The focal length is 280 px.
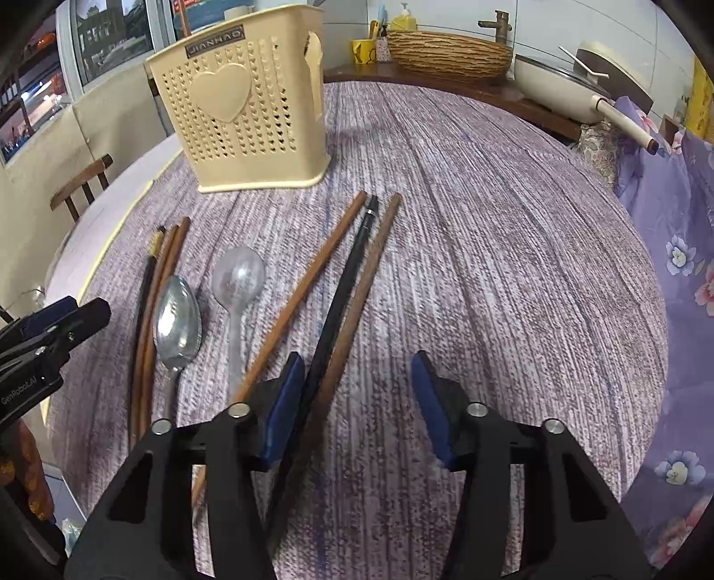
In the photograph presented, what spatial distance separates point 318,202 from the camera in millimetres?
207

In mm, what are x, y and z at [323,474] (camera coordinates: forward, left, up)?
(98, 15, -80)

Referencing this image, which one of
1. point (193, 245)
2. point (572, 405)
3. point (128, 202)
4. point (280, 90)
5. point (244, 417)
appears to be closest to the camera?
point (244, 417)

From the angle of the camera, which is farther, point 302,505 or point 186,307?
point 186,307

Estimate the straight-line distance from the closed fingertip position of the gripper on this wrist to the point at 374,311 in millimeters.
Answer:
31

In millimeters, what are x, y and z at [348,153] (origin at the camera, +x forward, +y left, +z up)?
(258, 10, 138)

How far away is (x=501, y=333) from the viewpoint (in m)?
0.134

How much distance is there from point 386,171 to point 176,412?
24.2cm

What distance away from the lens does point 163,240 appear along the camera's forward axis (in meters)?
0.195

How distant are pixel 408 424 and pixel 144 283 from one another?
0.665 feet

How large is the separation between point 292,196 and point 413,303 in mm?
136

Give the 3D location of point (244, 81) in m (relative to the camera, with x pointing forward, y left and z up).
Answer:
(0.143, 0.081, 0.147)

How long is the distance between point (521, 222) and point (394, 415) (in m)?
0.175

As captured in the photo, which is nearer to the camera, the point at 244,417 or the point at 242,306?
the point at 244,417

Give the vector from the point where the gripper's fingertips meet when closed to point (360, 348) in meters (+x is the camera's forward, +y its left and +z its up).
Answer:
(0.005, 0.000, 0.007)

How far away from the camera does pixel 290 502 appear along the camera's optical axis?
8.9 cm

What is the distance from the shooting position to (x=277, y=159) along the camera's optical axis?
202 millimetres

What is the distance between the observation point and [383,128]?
297 mm

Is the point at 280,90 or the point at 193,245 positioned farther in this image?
the point at 193,245

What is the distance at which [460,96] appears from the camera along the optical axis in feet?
1.407

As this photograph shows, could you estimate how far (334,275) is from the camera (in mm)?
162

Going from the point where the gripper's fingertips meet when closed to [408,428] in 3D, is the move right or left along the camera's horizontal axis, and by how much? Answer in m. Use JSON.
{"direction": "right", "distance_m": 0.021}

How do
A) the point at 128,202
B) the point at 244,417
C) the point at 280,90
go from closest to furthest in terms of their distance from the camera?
1. the point at 244,417
2. the point at 280,90
3. the point at 128,202

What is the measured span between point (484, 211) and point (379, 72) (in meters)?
0.684

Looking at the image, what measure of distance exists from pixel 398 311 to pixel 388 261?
37 millimetres

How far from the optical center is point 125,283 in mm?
169

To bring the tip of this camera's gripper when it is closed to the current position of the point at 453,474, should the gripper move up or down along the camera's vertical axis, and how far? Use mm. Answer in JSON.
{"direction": "down", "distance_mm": 45}
